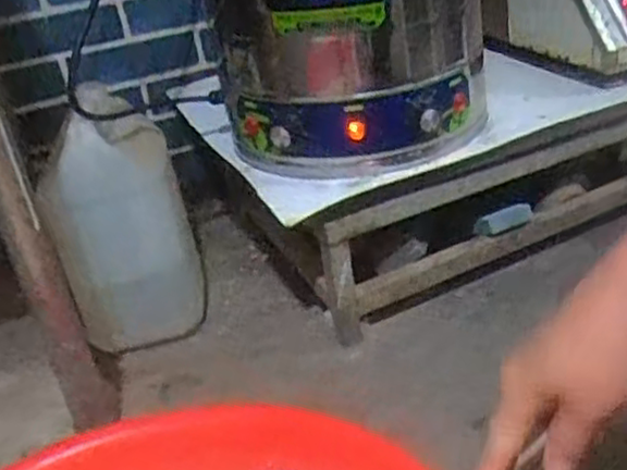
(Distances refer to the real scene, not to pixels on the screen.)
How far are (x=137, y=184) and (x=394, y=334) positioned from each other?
406 millimetres

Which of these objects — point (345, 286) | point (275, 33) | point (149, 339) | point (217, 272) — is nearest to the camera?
point (275, 33)

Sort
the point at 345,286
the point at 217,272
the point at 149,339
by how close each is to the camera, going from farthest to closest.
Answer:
the point at 217,272 > the point at 149,339 > the point at 345,286

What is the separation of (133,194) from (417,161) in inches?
15.03

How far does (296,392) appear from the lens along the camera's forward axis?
1.010 meters

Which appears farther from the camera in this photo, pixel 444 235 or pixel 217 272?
pixel 217 272

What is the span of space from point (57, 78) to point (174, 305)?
0.456m

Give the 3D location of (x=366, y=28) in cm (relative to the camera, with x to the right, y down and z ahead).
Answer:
(6.3, -24.7, 91.2)

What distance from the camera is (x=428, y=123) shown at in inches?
37.88

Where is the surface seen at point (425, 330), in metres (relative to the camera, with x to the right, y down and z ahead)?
(0.162, 0.138, 1.108)

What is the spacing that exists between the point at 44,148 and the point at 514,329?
0.744 m

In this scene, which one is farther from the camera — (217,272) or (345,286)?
(217,272)

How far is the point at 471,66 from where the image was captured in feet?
3.433

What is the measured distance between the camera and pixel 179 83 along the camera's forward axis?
4.517 feet

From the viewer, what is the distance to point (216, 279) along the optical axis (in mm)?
1254

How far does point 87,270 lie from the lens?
1.104 m

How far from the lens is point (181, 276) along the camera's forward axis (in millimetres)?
1141

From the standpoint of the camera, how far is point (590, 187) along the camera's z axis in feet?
4.173

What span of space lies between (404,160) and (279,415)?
1.280 feet

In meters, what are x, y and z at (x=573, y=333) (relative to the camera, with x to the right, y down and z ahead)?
(0.143, 0.055, 0.412)

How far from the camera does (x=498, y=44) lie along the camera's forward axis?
4.361 ft

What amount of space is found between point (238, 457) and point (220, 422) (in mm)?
37

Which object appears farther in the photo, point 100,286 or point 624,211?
point 624,211
